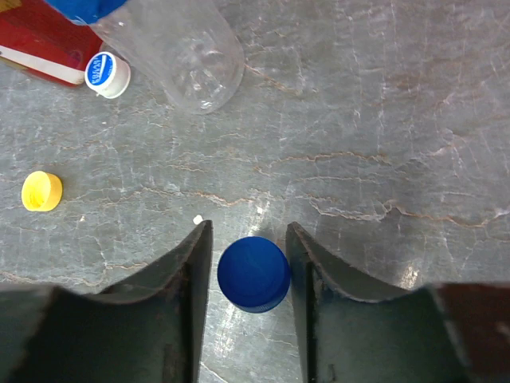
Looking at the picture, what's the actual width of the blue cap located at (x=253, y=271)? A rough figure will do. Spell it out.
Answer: Three centimetres.
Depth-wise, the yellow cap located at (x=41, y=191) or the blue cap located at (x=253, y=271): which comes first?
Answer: The blue cap.
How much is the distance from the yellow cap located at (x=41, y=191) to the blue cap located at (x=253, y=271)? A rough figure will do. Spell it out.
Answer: Twenty centimetres.
